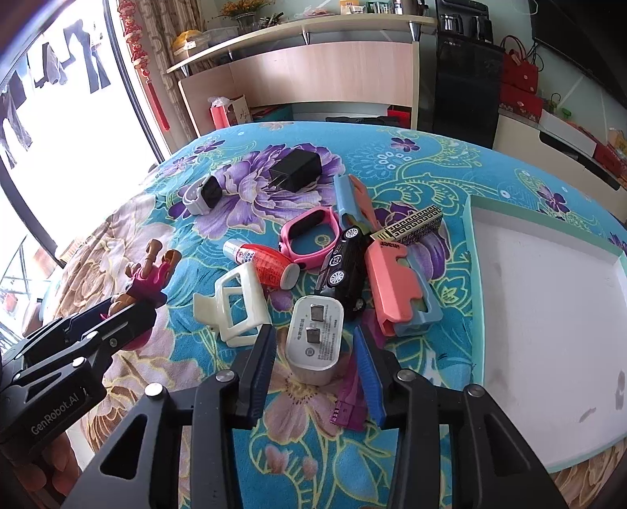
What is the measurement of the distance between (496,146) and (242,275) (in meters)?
1.358

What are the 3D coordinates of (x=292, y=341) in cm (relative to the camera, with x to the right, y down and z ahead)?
(-1.0, 3.6, 11.7)

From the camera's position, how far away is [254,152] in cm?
34.6

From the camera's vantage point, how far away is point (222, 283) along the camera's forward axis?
0.162m

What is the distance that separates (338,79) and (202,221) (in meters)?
1.331

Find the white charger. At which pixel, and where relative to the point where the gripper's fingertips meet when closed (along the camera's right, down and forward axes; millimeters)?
[313, 338], offset (0, -3, -15)

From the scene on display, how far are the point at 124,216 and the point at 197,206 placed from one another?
164 mm

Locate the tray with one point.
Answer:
(549, 313)

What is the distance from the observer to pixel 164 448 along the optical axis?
46 millimetres

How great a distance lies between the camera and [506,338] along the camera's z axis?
0.127 metres

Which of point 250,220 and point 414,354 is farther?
point 250,220

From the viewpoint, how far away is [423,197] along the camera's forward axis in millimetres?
231

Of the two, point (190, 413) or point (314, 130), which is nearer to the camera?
point (190, 413)

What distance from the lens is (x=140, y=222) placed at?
27.3cm

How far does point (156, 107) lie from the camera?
36.40 inches

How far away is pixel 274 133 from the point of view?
38.5 cm

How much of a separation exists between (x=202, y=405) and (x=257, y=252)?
0.133 m

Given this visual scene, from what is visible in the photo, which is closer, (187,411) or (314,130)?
(187,411)

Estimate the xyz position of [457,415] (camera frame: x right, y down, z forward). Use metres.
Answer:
(0.051, 0.051, 0.061)
